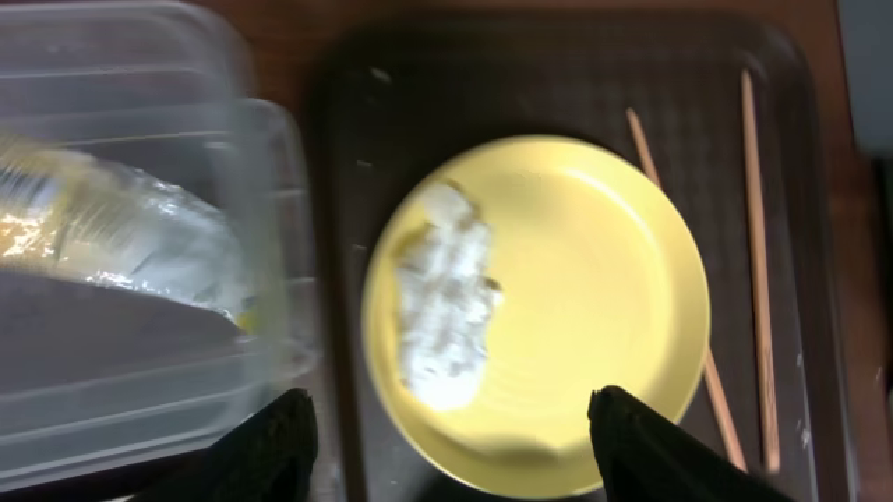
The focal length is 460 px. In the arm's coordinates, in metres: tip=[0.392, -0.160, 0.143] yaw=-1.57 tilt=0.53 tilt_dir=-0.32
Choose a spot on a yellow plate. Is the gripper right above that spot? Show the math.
Yellow plate: pixel (600, 322)
Where the gripper would land: (400, 334)
Error right in the picture ≈ 0.113 m
Error up in the picture ≈ 0.003 m
Picture right, in the arm's axes = (cos(yaw), sin(yaw)) = (cos(-1.57), sin(-1.57)) = (0.001, -1.000)
Picture up, in the arm's axes = (-sin(yaw), cos(yaw)) = (1.000, 0.001)
Move = error right · picture right + error up · picture up = 0.113 · (0.001, -1.000) + 0.003 · (1.000, 0.001) = (0.003, -0.113) m
New position = tip + move = (0.392, -0.160) + (0.003, -0.113) = (0.395, -0.273) m
Distance to move = √(0.003² + (-0.113)²) = 0.113 m
Lined up (within 0.02 m)? 0.113 ≥ 0.02, so no
